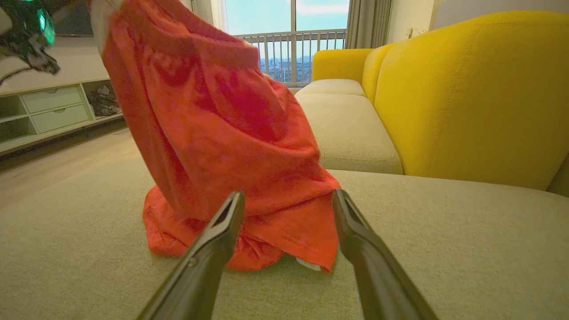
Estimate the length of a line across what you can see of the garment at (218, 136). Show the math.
Physical span ~ 17.3 cm
Opposite edges: (142, 156), (305, 115)
Apparent span = sqrt((305 - 142)**2 + (156 - 115)**2) = 168 px
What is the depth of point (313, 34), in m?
3.498
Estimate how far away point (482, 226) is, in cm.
28.5
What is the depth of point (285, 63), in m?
3.817
